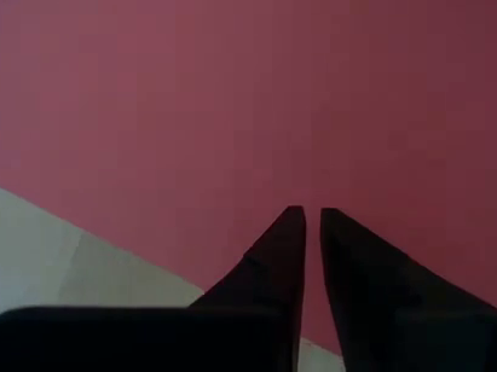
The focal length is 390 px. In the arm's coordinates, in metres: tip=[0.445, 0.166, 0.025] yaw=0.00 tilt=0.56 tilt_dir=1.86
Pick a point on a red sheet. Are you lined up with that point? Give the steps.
Red sheet: pixel (179, 82)
Going straight down, the gripper lands at: (316, 227)
Offset right in the image ~ -0.047 m
Offset up in the image ~ 0.051 m
Image right, in the arm's axes = (cos(yaw), sin(yaw)) = (cos(0.00), sin(0.00)) = (1.000, 0.000)
Image up, in the arm's axes = (-sin(yaw), cos(yaw)) = (0.000, 1.000)
Move = offset right * image right + offset up * image up = -0.047 * (1.000, 0.000) + 0.051 * (0.000, 1.000) = (-0.047, 0.051) m
Goal = tip + move = (0.445, 0.166) + (-0.047, 0.051) = (0.398, 0.217) m
Length of the move = sqrt((-0.047)**2 + 0.051**2) = 0.069 m
Lined up (within 0.02 m)? 0.069 >= 0.02, so no
